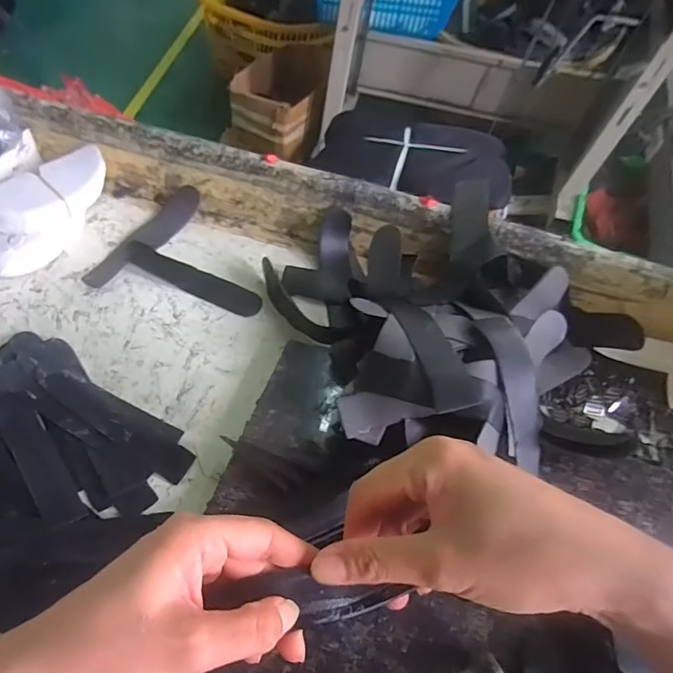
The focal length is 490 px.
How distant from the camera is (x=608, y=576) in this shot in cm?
19.6

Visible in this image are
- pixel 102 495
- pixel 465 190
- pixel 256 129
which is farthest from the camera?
pixel 256 129

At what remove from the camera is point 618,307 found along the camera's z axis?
1.887 feet

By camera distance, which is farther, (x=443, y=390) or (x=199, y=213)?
(x=199, y=213)

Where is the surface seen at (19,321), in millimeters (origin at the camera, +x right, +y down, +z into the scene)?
(-344, -16, 484)

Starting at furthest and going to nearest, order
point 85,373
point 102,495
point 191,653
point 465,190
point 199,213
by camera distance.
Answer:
1. point 199,213
2. point 465,190
3. point 85,373
4. point 102,495
5. point 191,653

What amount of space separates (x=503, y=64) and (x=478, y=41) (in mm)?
196

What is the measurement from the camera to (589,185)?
1636 mm

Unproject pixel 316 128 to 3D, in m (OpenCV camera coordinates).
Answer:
(-0.091, -0.636, 1.706)

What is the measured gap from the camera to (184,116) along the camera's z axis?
76.90 inches

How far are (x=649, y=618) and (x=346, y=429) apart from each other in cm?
24.9

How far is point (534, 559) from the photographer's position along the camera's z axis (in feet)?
0.660

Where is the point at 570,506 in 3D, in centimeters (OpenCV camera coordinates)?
(9.5, 7.4, 21.6)

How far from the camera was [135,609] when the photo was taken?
0.177 metres

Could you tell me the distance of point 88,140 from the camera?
575mm

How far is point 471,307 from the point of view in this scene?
0.490 meters

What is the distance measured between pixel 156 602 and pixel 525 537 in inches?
6.14

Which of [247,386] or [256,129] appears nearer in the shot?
[247,386]

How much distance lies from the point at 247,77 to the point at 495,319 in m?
1.567

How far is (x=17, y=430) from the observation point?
0.405 m

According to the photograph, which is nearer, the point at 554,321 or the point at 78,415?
the point at 78,415

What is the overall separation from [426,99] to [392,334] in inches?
64.30

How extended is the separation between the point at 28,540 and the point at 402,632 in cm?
31.6
